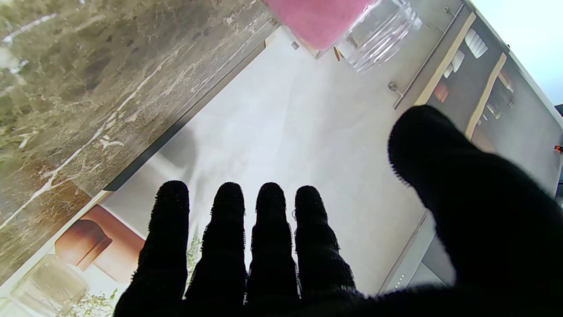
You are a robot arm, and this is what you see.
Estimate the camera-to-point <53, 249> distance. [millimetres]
about 424 millimetres
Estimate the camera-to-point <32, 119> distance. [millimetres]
about 150 millimetres
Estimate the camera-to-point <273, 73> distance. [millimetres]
about 630 millimetres
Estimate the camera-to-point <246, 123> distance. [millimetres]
about 585 millimetres
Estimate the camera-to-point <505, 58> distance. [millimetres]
about 895 millimetres
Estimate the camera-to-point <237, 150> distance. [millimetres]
about 568 millimetres
